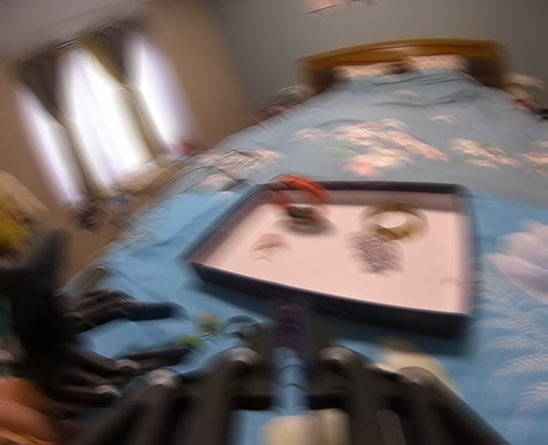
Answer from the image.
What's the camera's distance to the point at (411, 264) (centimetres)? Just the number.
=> 21.4
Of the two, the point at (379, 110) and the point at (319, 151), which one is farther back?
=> point at (379, 110)
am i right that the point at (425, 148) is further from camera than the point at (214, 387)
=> Yes
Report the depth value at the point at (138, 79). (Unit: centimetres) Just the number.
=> 214.7
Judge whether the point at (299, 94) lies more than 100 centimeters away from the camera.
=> Yes
